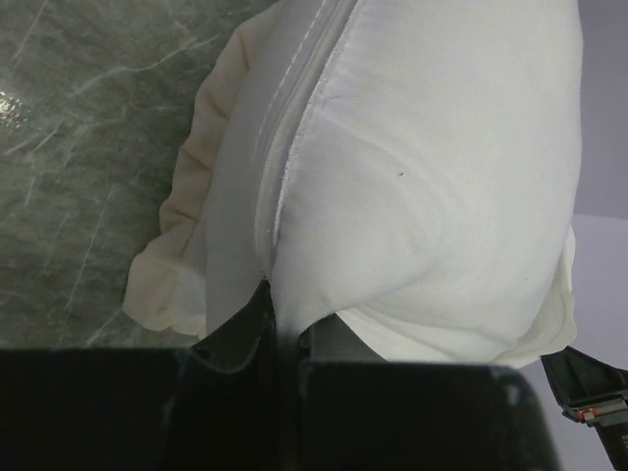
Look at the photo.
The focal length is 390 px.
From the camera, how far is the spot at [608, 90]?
56.7 centimetres
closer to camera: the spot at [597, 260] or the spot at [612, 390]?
The spot at [612, 390]
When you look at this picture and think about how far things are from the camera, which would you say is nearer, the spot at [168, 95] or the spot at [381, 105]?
The spot at [381, 105]
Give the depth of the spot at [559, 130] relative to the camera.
19.3 centimetres
